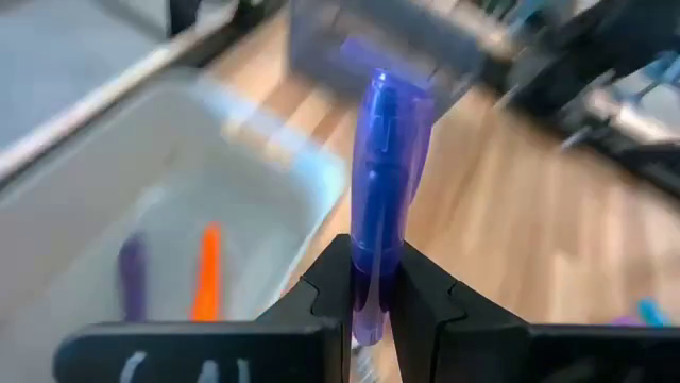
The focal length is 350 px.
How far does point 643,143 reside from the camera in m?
0.462

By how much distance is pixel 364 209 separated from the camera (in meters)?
0.073

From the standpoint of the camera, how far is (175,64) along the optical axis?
0.313 metres

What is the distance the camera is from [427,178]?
35.8 cm

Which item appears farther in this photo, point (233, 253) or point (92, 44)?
point (92, 44)

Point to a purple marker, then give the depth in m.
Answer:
(379, 202), 0.072 m

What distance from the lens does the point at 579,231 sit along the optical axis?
390 mm

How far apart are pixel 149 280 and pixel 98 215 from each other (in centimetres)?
5.5

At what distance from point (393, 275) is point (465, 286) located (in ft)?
0.065

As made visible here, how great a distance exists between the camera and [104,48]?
1.298m

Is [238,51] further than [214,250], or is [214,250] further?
[238,51]

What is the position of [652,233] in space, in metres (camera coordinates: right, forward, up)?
(0.392, 0.430, -0.048)

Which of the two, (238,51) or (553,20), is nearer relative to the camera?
(238,51)

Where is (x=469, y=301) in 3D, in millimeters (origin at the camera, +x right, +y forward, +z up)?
(24, 66, -20)

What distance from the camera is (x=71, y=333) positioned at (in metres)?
0.201

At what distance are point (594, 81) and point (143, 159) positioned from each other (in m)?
0.508

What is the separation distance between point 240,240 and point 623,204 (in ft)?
1.562

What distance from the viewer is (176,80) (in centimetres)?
22.2
